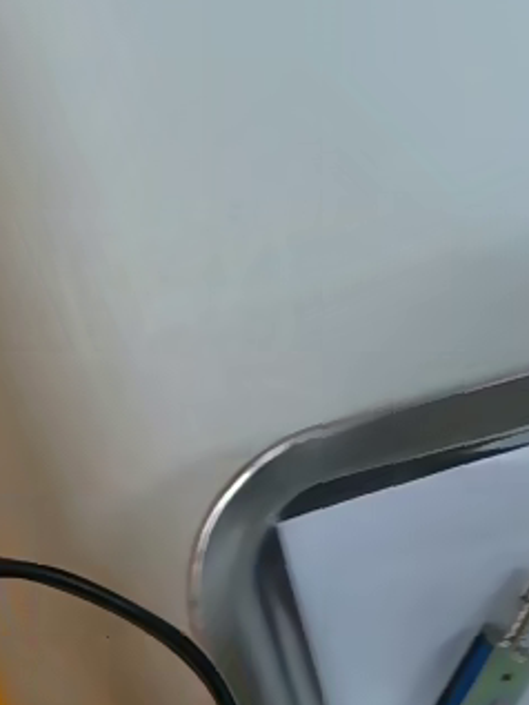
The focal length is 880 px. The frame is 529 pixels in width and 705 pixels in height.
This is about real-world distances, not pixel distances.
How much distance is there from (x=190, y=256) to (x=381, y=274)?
0.048m

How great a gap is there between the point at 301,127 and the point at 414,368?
65mm

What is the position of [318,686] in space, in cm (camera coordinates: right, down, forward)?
(1.5, 8.9, 22.5)

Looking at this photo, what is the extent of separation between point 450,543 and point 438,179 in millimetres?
93

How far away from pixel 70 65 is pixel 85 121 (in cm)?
1.3

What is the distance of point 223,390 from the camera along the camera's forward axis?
0.731 ft

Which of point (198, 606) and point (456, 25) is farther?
point (456, 25)

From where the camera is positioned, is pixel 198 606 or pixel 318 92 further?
pixel 318 92

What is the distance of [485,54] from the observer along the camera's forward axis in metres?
0.222

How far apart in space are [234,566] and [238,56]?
0.120m

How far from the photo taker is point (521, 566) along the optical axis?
0.747 ft

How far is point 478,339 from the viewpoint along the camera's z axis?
22.6 centimetres

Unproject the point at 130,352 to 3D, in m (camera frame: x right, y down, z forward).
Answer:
(-0.034, 0.001, 0.221)

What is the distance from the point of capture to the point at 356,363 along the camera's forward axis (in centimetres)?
22.4

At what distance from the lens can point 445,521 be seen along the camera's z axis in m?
0.225

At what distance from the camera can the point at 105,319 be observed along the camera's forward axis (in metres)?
0.220

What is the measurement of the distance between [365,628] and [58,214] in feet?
0.430

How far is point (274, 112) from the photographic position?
22.0 centimetres

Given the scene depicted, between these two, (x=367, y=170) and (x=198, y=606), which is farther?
(x=367, y=170)

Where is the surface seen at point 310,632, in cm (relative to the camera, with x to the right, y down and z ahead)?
(1.2, 7.4, 22.4)

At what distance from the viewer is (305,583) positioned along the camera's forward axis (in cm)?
22.3
